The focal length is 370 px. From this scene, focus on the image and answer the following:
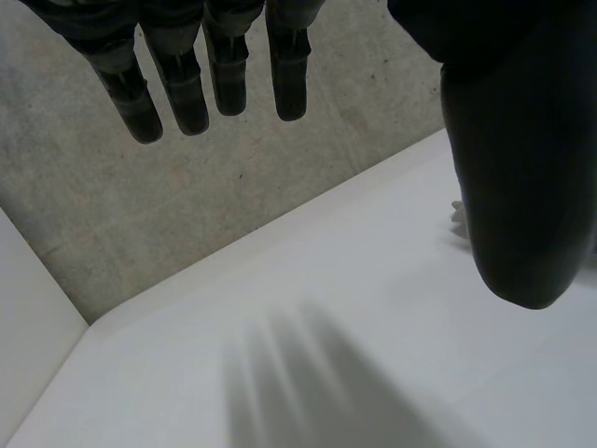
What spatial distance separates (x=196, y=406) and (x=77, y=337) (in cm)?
42.5

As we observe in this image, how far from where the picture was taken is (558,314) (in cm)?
18.6

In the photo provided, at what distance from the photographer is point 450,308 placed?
229 millimetres

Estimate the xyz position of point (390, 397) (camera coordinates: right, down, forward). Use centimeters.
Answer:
(4.7, 8.8, 18.8)

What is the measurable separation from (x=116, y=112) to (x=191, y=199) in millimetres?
185

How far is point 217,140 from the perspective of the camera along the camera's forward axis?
0.644 meters

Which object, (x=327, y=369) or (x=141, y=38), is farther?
(x=141, y=38)

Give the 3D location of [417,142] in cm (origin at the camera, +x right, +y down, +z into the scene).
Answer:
(23.7, -17.1, 73.5)

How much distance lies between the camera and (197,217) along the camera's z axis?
659mm

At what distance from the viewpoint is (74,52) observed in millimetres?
568

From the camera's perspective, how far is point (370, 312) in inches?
10.42

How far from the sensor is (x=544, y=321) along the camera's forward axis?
0.609 feet

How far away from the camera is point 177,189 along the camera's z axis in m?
0.642

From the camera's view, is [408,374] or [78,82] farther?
[78,82]

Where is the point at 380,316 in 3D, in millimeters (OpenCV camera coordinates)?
(56, 63, 255)

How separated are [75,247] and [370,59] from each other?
2.060ft

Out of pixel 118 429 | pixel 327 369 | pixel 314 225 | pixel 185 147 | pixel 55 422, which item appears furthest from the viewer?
pixel 185 147

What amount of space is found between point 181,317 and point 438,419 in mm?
344

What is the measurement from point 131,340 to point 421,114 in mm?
646

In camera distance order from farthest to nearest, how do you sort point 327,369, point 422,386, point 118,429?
point 118,429 → point 327,369 → point 422,386

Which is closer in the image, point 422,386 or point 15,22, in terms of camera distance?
point 422,386

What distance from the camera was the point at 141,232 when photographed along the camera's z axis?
0.640 metres

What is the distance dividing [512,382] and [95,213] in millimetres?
640
